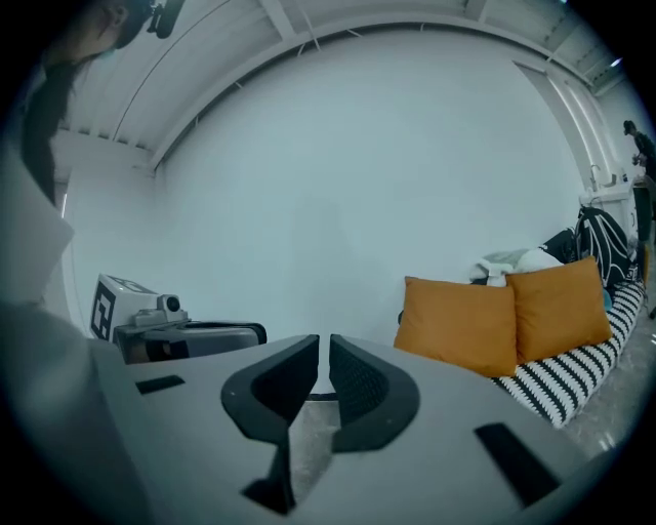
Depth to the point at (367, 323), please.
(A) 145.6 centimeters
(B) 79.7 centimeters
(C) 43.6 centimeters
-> (B)
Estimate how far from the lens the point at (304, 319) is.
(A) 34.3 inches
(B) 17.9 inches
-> (A)
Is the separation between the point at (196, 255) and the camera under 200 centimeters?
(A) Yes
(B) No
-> (A)
